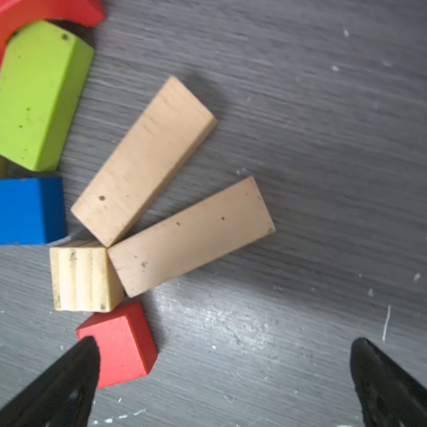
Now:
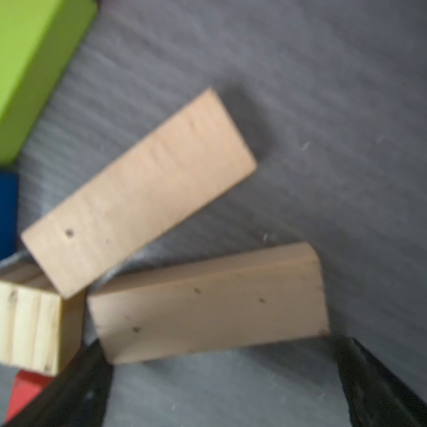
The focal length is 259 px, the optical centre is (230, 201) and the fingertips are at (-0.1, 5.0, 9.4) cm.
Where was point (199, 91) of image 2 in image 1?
[166, 80]
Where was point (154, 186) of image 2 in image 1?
[151, 149]
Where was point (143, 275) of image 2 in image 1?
[153, 224]
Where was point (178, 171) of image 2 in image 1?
[164, 134]
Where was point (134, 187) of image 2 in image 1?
[138, 153]
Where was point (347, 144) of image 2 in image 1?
[277, 87]
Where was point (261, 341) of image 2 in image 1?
[231, 249]
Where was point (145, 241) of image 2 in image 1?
[152, 189]
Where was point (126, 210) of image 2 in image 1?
[136, 171]
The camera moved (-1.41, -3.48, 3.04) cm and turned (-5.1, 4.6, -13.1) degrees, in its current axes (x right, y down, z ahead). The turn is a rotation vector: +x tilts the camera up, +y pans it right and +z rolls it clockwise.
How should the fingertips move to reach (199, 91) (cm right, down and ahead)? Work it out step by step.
Match in image 1: (166, 80)
Lens distortion: small, but non-square pixels can throw off triangulation
Depth by eye ≈ 8.3 cm
Right of the camera ≈ -1.0 cm
Down from the camera ≈ -3.3 cm
From the fingertips = (right, down, depth) − fingertips = (-1.0, -3.3, 8.3) − (-0.1, 5.0, 9.4) = (-0.9, -8.3, -1.1) cm
Is that point where the fingertips would close? no
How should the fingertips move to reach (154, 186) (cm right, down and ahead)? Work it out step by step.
Match in image 1: (151, 149)
Lens distortion: small
Without the rotation = (151, 149) rotated by (5.1, -4.6, 13.1) degrees = (143, 103)
Disparity in y = 103 − 186 = -83 px
Pixels from centre = 103 − 201 = -98 px
Depth = (focal length × move down − pixels from centre × move ahead) / disparity = (259 × (-3.48) − (-98) × 3.04) / (-83) = (-901.32 − (-297.92)) / (-83) = -603.4 / (-83) = 7.3 cm
Right of the camera = (x − centre x) × depth / focal length = (154 − 230) × 7.3 / 259 = -2.1 cm
Down from the camera = (y − centre y) × depth / focal length = (186 − 201) × 7.3 / 259 = -0.4 cm
From the fingertips = (right, down, depth) − fingertips = (-2.1, -0.4, 7.3) − (-0.1, 5.0, 9.4) = (-2.0, -5.4, -2.1) cm
Is that point where the fingertips would close? no
